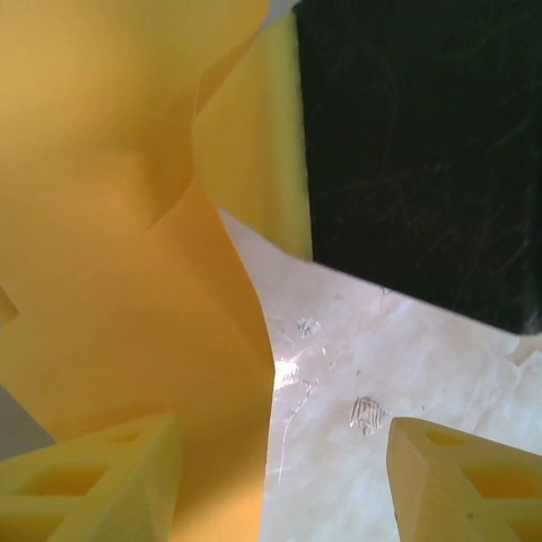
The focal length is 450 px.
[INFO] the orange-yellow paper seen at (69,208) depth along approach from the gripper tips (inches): 1.3
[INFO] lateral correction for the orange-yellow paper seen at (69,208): left
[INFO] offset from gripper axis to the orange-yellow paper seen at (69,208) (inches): 2.1 left, then 1.6 up
